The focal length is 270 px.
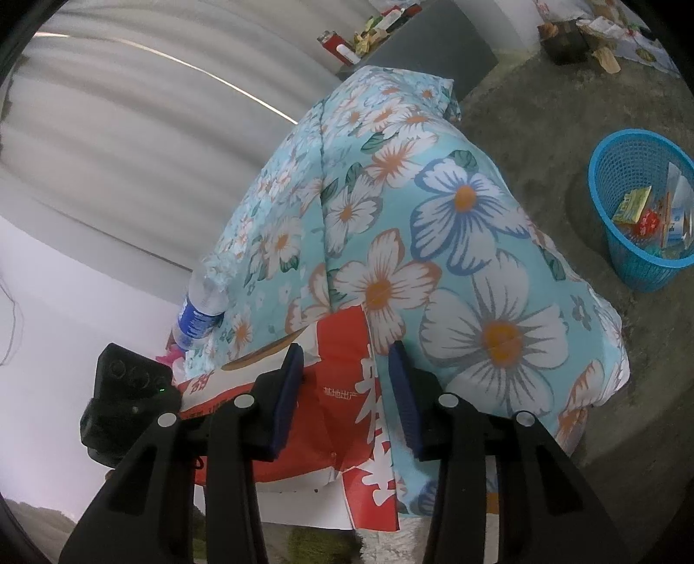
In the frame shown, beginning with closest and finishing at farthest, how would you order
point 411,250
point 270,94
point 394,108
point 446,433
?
point 446,433 < point 411,250 < point 394,108 < point 270,94

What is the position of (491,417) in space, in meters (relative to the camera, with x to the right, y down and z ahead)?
(0.047, 0.042, 0.069)

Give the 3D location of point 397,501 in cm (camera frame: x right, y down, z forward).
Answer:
(2.2, 9.2, 8.5)

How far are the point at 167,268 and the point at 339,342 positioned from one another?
1545 millimetres

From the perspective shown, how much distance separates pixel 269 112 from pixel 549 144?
1.038m

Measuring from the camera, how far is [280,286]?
0.213 m

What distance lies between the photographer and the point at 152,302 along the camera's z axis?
1141mm

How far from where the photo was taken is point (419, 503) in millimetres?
80

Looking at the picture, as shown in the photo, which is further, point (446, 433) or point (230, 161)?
point (230, 161)

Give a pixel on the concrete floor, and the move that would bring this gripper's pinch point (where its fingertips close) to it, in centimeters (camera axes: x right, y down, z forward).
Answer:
[542,130], offset (57.5, -49.3, 38.5)

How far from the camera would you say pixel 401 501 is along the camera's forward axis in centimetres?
8.4

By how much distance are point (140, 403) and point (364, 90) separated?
15.89 inches

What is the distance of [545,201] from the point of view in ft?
1.612

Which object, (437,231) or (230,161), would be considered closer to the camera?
(437,231)

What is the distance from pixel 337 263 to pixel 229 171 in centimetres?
119.6

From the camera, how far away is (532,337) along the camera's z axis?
0.253ft

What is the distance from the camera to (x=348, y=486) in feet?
0.316

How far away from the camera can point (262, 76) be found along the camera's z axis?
79.5cm

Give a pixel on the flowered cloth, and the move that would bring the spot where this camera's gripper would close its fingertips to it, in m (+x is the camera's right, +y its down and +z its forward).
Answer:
[434, 243], offset (0.041, -0.057, -0.008)
